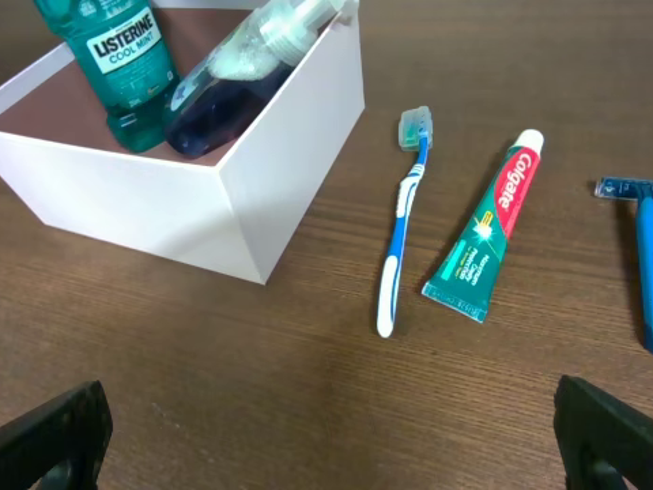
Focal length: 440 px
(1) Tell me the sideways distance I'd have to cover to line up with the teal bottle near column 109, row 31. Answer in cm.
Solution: Just about 15.2 centimeters left.
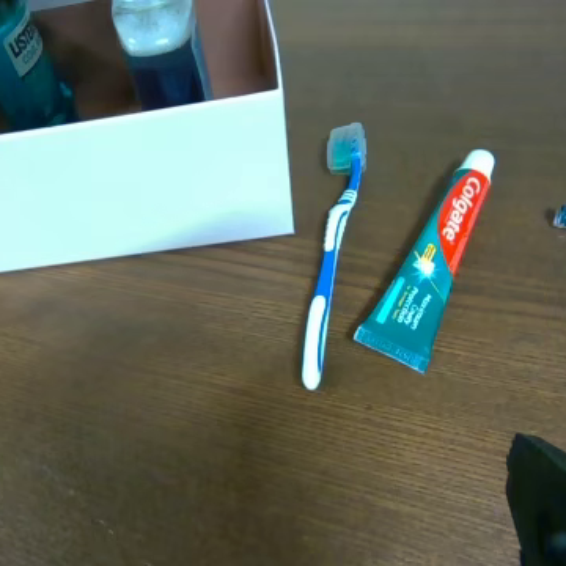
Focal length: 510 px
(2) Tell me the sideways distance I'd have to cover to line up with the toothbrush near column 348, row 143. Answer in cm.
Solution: Just about 6.9 centimeters right.
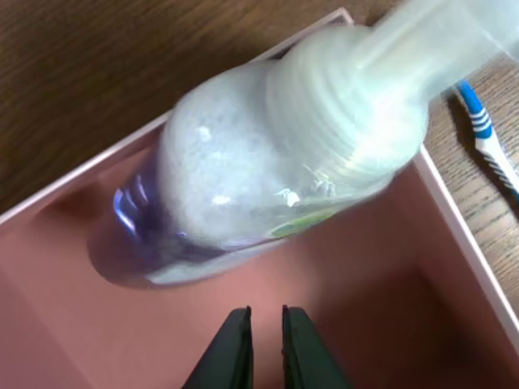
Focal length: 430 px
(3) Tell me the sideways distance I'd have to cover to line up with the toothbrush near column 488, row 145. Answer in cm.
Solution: Just about 11.3 centimeters right.
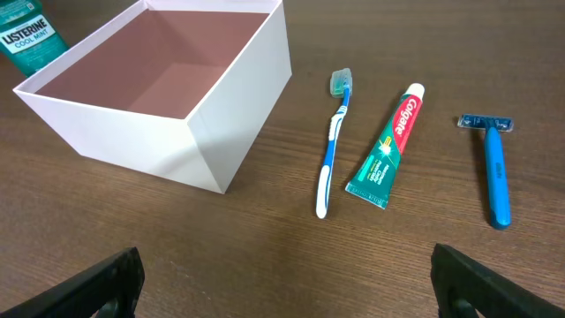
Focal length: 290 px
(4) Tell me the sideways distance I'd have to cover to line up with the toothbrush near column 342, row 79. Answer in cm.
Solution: Just about 6.9 centimeters right.
